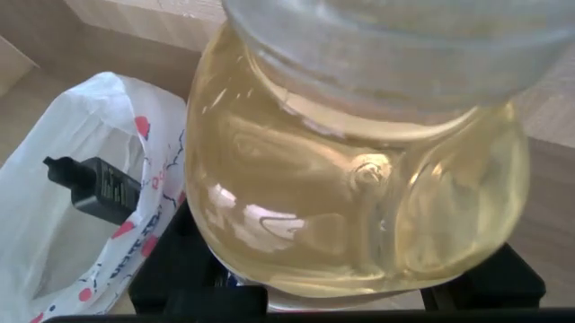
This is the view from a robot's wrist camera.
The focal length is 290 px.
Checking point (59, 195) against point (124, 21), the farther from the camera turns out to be point (124, 21).
